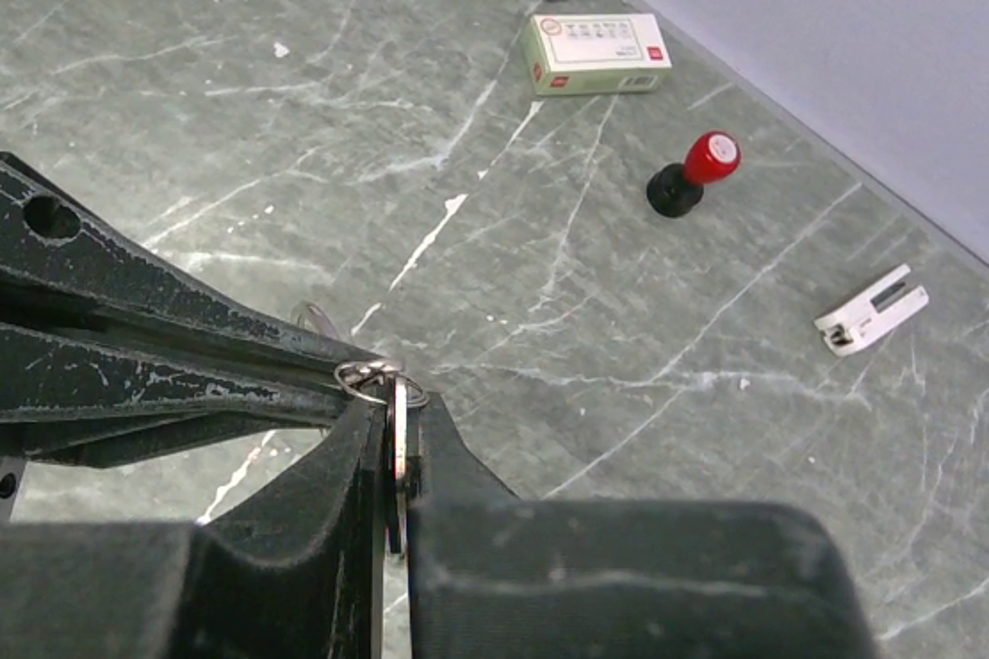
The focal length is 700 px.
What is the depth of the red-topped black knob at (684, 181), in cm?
54.1
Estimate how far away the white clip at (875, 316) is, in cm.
56.0
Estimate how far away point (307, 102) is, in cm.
52.3
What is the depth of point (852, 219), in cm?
62.0
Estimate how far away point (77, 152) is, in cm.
46.8
